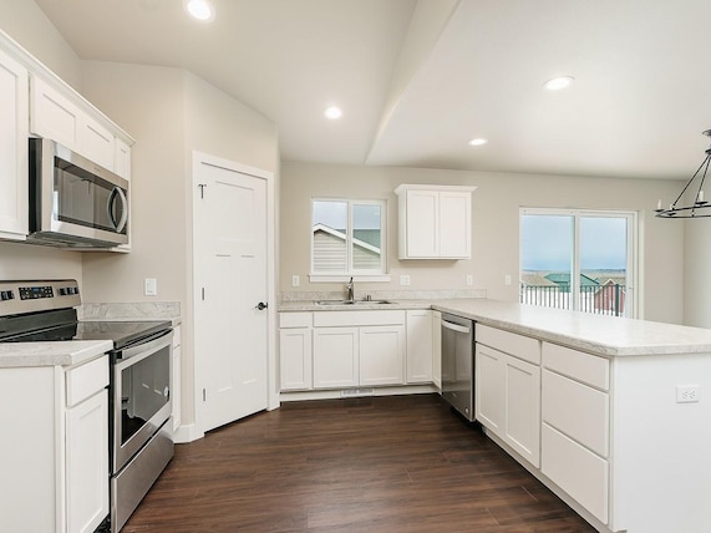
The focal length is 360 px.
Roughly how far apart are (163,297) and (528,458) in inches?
102

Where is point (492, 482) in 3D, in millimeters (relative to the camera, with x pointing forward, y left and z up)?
(2087, -802, -1262)

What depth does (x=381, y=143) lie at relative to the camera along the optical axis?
11.1 ft

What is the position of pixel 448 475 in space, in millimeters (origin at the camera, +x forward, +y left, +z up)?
(2167, -567, -1262)

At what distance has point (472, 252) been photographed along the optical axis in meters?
4.36

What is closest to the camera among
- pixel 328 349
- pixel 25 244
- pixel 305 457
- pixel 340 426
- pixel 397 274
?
pixel 25 244

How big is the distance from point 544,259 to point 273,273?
11.3 ft

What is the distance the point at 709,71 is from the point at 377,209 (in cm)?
291

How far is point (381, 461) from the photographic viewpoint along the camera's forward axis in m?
2.33

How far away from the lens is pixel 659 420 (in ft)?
5.05

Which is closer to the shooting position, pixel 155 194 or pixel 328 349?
pixel 155 194

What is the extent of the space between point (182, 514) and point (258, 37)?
9.14 ft

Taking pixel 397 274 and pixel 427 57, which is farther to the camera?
pixel 397 274

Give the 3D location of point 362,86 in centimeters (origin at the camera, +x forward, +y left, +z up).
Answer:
(277, -6, 139)

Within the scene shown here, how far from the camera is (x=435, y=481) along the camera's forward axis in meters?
2.10

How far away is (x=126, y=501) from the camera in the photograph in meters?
1.77

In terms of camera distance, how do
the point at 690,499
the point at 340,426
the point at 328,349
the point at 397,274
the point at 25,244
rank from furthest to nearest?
the point at 397,274
the point at 328,349
the point at 340,426
the point at 25,244
the point at 690,499

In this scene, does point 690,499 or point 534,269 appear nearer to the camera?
point 690,499

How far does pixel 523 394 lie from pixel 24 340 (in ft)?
8.62

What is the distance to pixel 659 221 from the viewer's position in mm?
4710

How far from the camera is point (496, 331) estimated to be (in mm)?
2425

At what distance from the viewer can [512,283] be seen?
175 inches

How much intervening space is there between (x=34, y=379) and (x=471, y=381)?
8.34ft
